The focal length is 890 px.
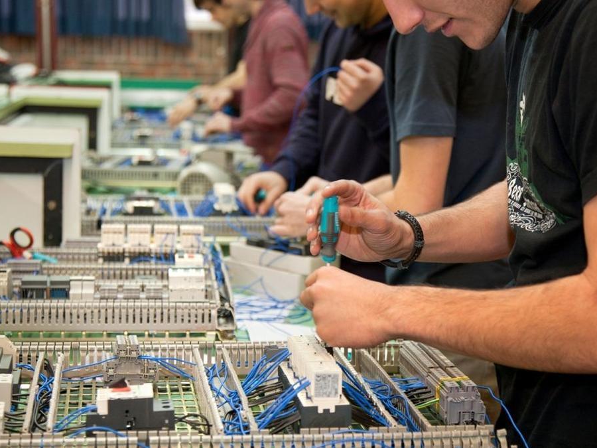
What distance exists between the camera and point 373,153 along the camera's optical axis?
232 cm

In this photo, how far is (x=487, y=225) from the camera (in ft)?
4.54

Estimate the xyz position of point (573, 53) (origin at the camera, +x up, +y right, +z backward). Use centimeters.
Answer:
(18, 29, -95)

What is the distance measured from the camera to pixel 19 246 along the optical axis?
2082 mm

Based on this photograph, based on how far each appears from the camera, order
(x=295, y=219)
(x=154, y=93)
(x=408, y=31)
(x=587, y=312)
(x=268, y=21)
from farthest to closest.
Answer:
1. (x=154, y=93)
2. (x=268, y=21)
3. (x=295, y=219)
4. (x=408, y=31)
5. (x=587, y=312)

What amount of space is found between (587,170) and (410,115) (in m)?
0.77

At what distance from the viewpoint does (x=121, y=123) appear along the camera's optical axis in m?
5.11

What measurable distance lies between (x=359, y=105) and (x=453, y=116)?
1.45 ft

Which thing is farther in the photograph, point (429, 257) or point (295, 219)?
point (295, 219)

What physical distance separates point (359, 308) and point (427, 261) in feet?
1.18

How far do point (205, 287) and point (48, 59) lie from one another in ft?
22.7

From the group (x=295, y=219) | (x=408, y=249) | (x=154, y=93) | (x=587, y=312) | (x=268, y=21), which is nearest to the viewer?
(x=587, y=312)

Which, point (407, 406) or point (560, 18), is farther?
point (407, 406)

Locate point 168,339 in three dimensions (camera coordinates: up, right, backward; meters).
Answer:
(-0.22, -0.25, -1.69)

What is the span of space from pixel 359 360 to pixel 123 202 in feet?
4.98

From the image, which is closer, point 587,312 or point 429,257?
point 587,312

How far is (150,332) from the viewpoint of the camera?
1704mm

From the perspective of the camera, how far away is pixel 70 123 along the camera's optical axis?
423cm

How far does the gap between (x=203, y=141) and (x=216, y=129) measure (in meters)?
0.44

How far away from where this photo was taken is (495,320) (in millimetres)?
989

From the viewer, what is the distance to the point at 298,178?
2785mm

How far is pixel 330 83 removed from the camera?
2396mm

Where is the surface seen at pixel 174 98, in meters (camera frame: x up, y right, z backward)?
(0.92, -0.91, -6.58)
